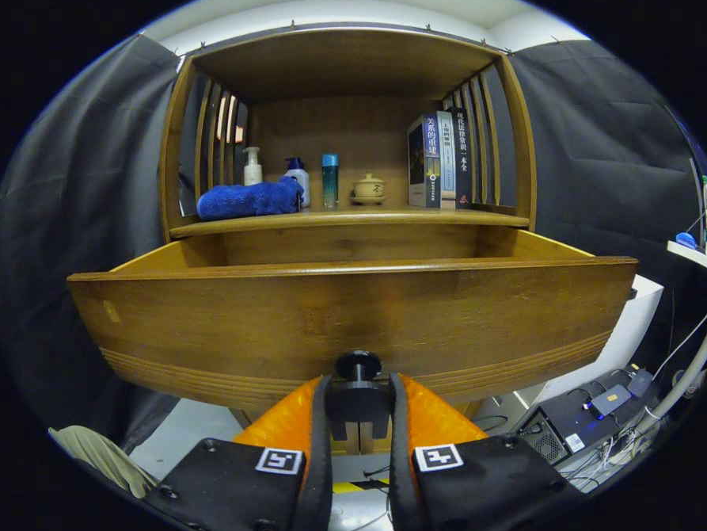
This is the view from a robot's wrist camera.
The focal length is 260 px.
The spot at pixel column 201, row 200 lies at roughly 36.6 cm from the camera.
For the spot at pixel column 224, row 170 versus the spot at pixel column 431, row 427, the deeper object is the spot at pixel column 224, row 170.
The spot at pixel column 546, row 344 appears at a camera distance of 15.6 cm.
